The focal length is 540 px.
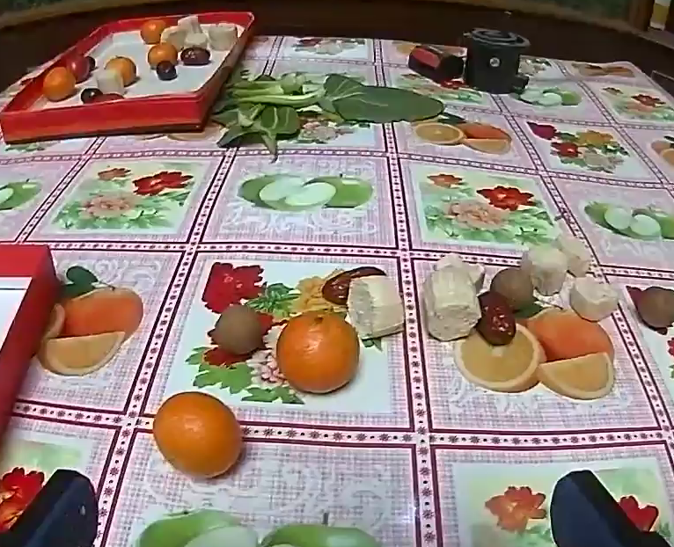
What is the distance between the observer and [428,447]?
0.194 metres

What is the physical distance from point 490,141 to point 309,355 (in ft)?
0.929

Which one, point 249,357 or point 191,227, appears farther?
point 191,227

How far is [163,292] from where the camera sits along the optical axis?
0.257 metres

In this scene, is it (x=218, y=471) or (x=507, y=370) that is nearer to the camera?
(x=218, y=471)

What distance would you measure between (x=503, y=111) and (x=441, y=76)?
0.282ft

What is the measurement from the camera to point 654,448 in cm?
19.3

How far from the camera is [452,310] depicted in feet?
0.747

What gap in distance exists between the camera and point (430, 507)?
17.3 centimetres

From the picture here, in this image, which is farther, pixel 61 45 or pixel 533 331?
pixel 61 45

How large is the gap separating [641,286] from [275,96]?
30.4cm

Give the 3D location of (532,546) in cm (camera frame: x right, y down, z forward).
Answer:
(6.8, 9.3, 16.1)

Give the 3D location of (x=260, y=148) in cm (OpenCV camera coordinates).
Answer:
(-5.5, -9.0, 38.1)

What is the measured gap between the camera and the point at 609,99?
19.99 inches

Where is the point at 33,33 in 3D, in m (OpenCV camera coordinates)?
(-0.721, -0.595, 1.074)

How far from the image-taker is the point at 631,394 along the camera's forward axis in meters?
0.216

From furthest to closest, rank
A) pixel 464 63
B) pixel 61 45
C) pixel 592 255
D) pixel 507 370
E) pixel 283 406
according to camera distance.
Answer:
pixel 61 45 > pixel 464 63 > pixel 592 255 > pixel 507 370 > pixel 283 406

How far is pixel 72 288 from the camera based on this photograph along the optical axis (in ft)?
0.844

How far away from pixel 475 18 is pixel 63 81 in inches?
37.95

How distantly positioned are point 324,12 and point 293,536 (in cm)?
114.4

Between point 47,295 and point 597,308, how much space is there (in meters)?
0.269

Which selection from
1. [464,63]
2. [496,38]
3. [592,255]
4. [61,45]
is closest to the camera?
[592,255]

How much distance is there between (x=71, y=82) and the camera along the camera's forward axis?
455 millimetres
